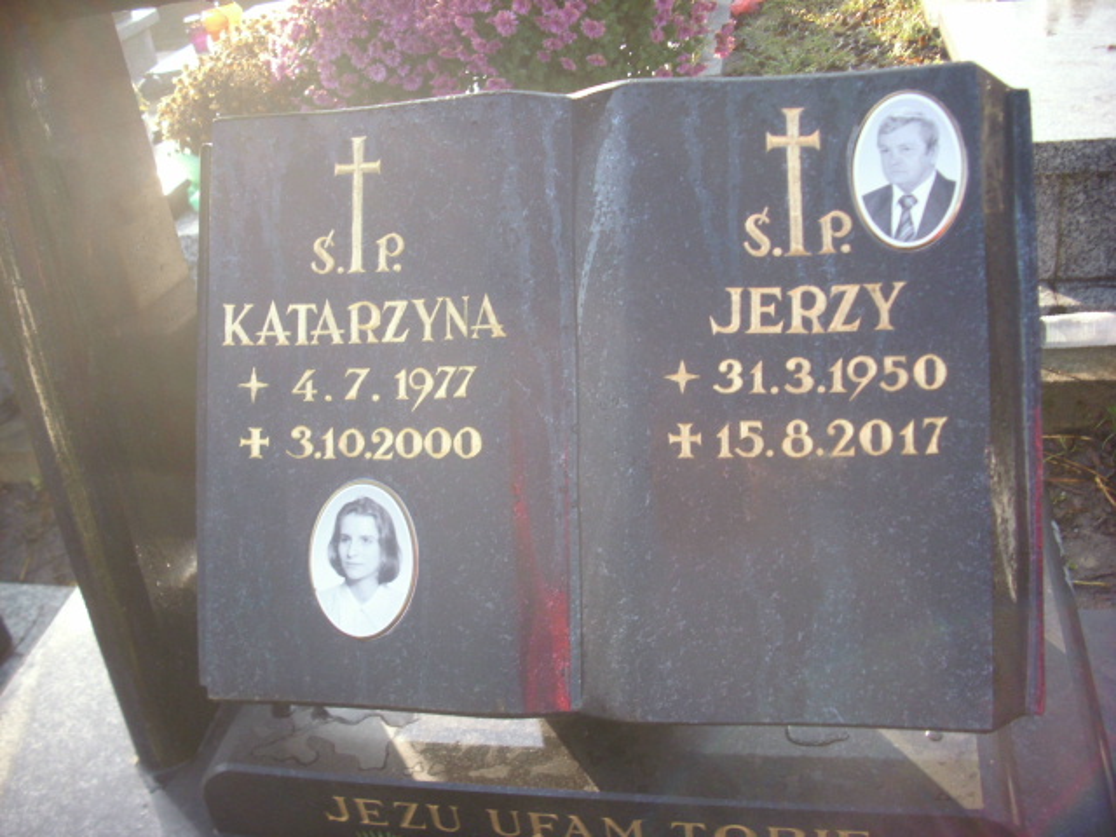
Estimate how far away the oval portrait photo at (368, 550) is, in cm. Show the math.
Endpoints: (362, 481), (362, 639)
True size ≈ 14.6 cm
Apparent size = 639 − 481 = 158 px
Focal length ≈ 1190 px
Distance from the camera = focal length × true size / apparent size = 1190 × 14.6 / 158 = 110.0 cm
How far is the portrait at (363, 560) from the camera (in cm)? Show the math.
Endpoints: (363, 481), (363, 639)
True size ≈ 14.6 cm
Apparent size = 639 − 481 = 158 px
Distance from the camera = focal length × true size / apparent size = 1190 × 14.6 / 158 = 110.0 cm
